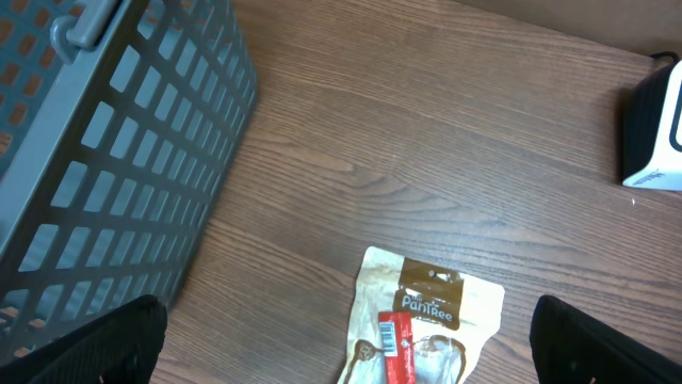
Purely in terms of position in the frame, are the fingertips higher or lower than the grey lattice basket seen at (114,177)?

The fingertips are lower in the frame.

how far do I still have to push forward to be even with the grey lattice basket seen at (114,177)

The forward offset of the grey lattice basket seen at (114,177) from the gripper's fingertips along the tool axis is 0.127 m.

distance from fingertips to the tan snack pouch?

The Euclidean distance from the gripper fingertips to the tan snack pouch is 0.307 m.

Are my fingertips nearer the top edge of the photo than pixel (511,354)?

Yes.

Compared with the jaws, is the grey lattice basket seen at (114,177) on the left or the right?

In this image, the grey lattice basket seen at (114,177) sits on the gripper's left.

